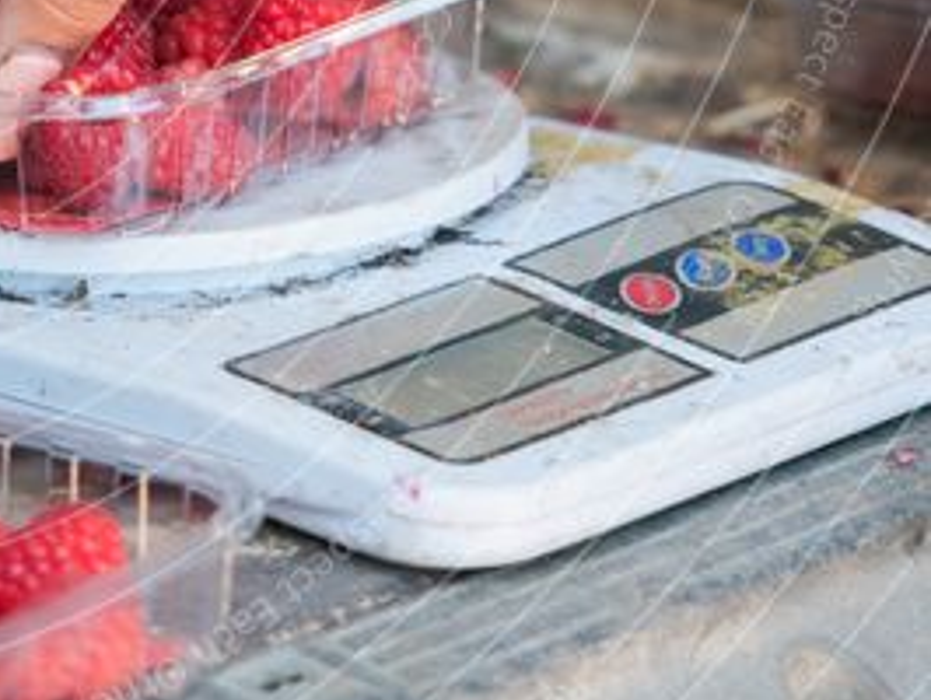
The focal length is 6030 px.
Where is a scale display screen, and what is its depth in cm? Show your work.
Pixel: (467, 372)
Endpoints: (232, 369), (705, 372)
Apparent size = sqrt((705 - 232)**2 + (372 - 369)**2) = 473 px
Physical size ~ 7.1 cm
Distance = focal length * physical size / apparent size = 6030 * 7.1 / 473 = 90.5 cm
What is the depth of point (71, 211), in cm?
93.4
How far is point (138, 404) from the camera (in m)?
0.900
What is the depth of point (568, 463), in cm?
88.3
